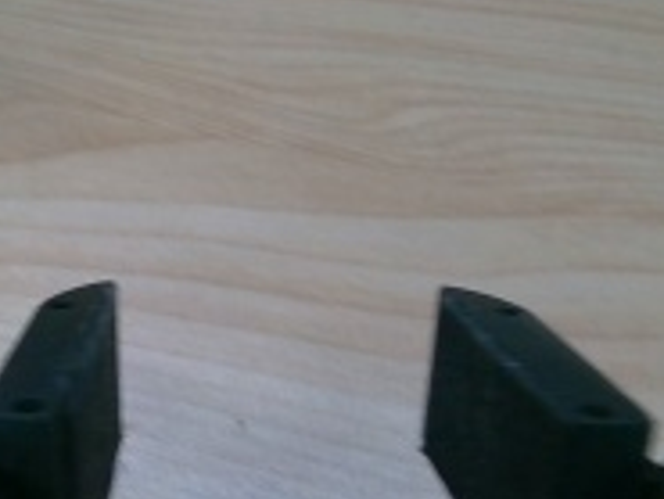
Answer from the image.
Q1. Need to know the nearer one: the surface at 292,314 or the surface at 468,131.
1) the surface at 468,131 2) the surface at 292,314
A1. 2

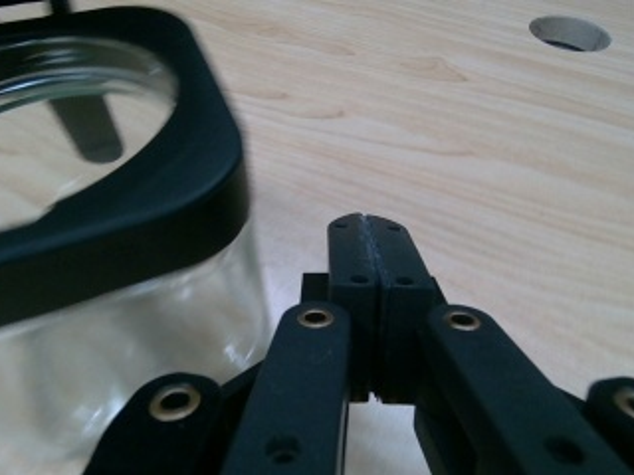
Q2. Need to know the nearer one: the surface at 205,289 or the surface at 308,212.
1) the surface at 308,212 2) the surface at 205,289
A2. 2

